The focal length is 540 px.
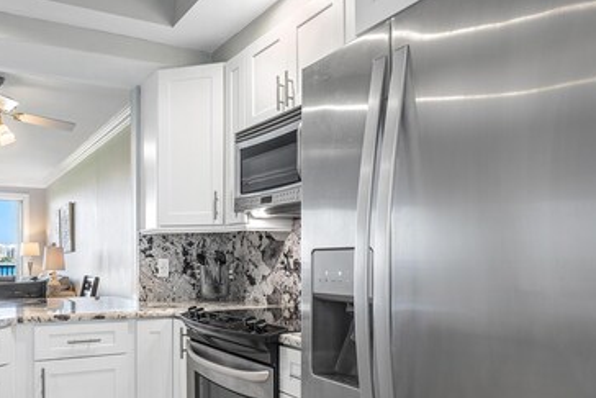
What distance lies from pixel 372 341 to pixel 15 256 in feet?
32.9

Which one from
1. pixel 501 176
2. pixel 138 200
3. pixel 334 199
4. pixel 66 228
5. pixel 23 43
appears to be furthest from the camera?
pixel 66 228

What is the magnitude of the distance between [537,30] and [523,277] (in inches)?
16.9

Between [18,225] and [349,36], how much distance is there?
9.31 meters

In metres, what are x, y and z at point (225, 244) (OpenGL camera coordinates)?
(-0.48, -0.30, -3.47)

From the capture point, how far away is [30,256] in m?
8.74

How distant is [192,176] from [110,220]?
3.08 m

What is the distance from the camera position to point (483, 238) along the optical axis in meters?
1.07

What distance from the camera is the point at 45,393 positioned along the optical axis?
2373 millimetres

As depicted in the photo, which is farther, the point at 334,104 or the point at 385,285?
the point at 334,104

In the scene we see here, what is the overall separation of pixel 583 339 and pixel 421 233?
0.37 m

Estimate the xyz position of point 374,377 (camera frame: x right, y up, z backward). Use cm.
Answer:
(17, -41, -125)

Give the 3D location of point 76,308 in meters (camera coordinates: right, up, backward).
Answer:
(-1.23, -0.61, -2.80)

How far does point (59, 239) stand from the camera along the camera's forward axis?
827 cm

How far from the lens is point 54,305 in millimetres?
3012

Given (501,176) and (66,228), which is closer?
(501,176)

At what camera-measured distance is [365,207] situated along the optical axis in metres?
1.30

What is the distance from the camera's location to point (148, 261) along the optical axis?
332 centimetres

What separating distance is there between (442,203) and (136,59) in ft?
7.99

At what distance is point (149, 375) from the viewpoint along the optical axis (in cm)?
267

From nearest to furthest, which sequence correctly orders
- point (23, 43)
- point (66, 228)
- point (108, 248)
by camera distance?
point (23, 43) → point (108, 248) → point (66, 228)

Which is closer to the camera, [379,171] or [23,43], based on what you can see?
[379,171]

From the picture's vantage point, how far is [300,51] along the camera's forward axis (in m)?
2.41
